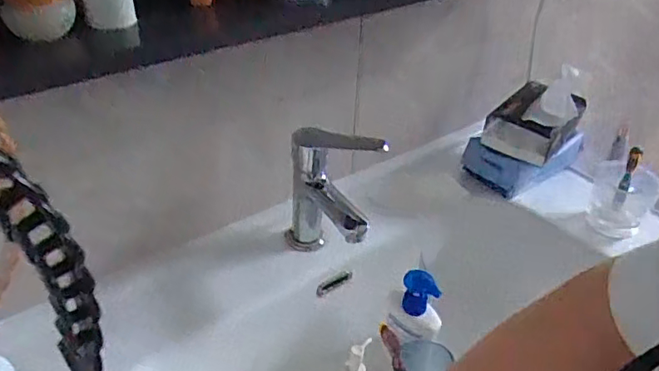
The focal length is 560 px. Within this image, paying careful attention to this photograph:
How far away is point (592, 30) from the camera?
971 millimetres

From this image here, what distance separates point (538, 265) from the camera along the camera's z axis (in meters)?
0.764

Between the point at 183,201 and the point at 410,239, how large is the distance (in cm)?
31.0

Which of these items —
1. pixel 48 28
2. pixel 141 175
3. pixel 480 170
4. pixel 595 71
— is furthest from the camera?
pixel 595 71

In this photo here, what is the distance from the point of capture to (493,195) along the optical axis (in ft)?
2.764

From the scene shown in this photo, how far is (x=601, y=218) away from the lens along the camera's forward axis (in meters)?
0.781

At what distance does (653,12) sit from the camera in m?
1.088

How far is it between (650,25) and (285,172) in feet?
2.658

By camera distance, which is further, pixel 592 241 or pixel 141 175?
pixel 592 241

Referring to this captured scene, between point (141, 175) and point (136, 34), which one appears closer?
point (136, 34)

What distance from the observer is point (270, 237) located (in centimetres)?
74.3

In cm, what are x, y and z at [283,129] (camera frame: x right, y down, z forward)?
(-6.0, -7.3, 72.5)

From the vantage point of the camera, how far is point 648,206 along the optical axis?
78.5cm

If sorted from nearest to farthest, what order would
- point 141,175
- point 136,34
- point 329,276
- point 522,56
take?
point 136,34, point 141,175, point 329,276, point 522,56

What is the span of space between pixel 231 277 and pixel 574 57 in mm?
732

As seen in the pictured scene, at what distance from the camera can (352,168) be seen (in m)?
0.839

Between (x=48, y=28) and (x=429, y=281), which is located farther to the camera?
(x=429, y=281)

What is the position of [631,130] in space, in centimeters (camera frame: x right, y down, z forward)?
(67.9, -12.5, 125.8)

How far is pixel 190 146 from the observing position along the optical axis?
0.660m

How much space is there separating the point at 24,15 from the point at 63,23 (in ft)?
0.087

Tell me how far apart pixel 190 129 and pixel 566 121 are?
49.3 centimetres

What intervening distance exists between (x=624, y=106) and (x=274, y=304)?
2.995 feet

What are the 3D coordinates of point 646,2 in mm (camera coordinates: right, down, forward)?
(601, -347, 1057)
